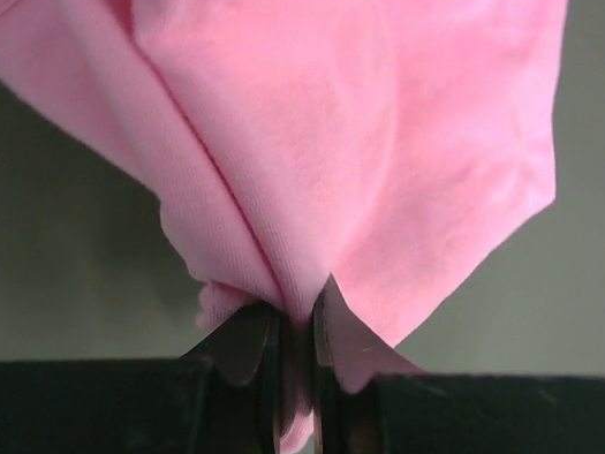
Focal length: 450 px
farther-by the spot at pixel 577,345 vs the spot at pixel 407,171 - 274 mm
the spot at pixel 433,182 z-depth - 181 mm
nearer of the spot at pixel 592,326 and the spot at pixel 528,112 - the spot at pixel 528,112
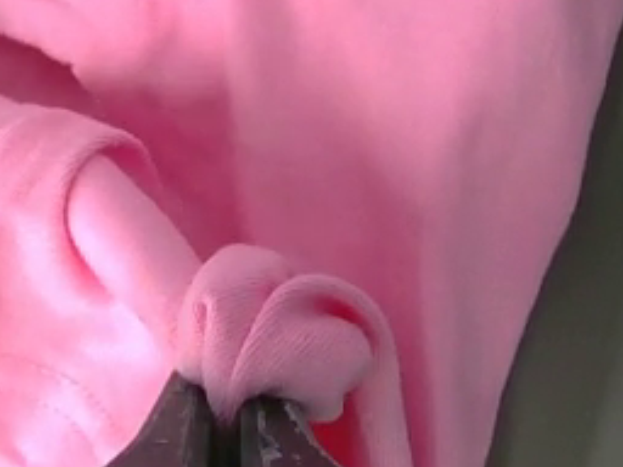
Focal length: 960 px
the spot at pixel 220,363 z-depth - 124 mm
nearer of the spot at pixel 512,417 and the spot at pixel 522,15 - the spot at pixel 522,15
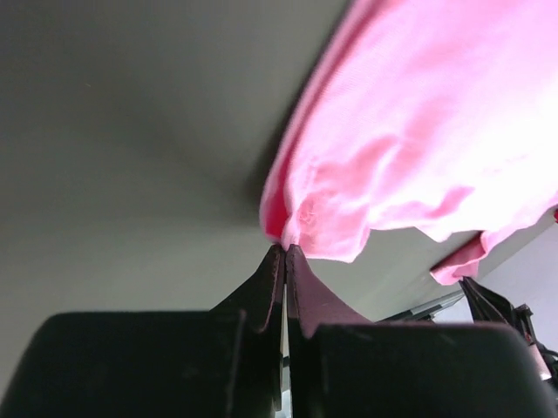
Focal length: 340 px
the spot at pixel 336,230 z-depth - 173 mm
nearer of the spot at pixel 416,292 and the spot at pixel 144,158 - the spot at pixel 144,158
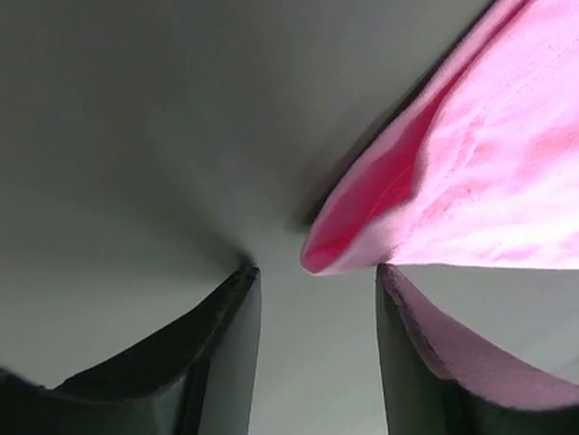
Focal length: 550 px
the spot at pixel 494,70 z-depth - 109 mm
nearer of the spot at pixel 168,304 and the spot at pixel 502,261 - the spot at pixel 168,304
